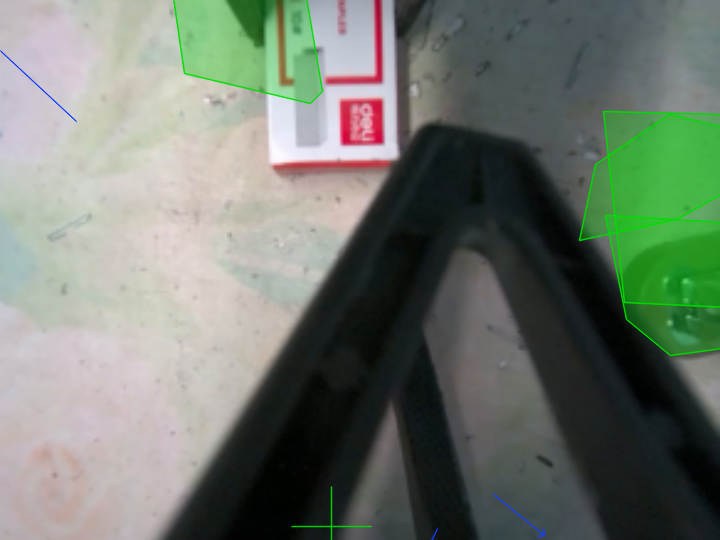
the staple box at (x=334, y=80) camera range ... 3.3in
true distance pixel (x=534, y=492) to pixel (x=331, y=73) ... 4.7in
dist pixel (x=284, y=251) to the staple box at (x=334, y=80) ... 1.7in
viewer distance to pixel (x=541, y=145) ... 4.1in
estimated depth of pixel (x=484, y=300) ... 4.2in
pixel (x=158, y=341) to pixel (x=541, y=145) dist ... 4.6in
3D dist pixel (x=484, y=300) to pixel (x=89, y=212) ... 4.3in
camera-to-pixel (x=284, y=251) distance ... 3.9in
